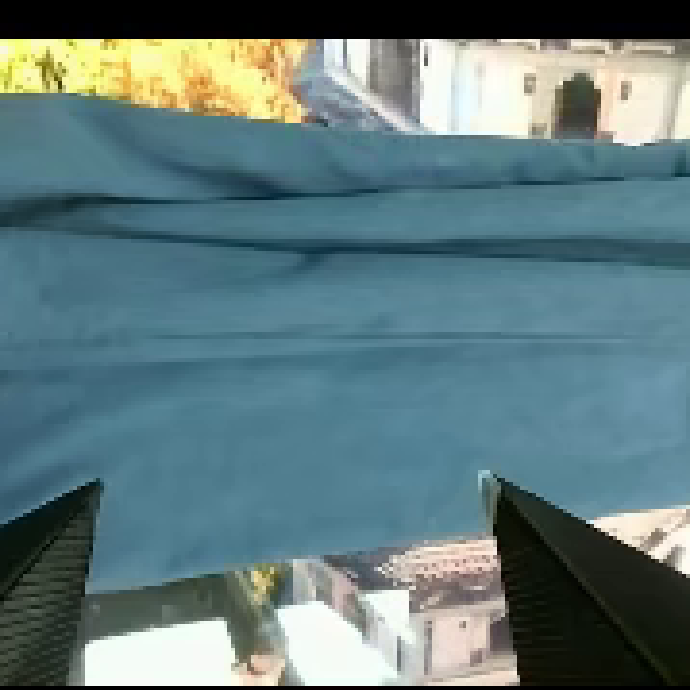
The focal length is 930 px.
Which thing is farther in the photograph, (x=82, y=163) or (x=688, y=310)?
(x=688, y=310)

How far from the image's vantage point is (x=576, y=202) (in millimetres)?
345

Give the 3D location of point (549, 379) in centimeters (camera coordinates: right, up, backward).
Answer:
(8.6, -1.5, -39.6)

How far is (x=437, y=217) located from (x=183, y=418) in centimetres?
11.4

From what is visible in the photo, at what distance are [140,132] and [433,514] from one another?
0.204 metres

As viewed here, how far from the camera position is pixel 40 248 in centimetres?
28.0

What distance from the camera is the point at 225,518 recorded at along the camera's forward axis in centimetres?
35.1

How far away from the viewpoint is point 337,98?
330 mm

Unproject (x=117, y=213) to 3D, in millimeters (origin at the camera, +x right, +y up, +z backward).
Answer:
(-72, 41, -290)

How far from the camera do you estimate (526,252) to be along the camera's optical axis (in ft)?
1.168

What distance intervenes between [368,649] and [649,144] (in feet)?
0.816

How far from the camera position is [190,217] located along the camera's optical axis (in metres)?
0.297

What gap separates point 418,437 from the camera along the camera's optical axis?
0.378 m

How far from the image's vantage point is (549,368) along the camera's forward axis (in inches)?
15.53

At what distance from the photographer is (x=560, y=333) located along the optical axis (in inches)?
14.91

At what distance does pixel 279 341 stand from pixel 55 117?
10.5cm

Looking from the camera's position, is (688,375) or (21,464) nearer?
(21,464)

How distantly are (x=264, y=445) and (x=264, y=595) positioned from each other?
82mm

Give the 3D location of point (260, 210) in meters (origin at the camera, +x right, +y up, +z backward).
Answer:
(-0.028, 0.044, -0.303)
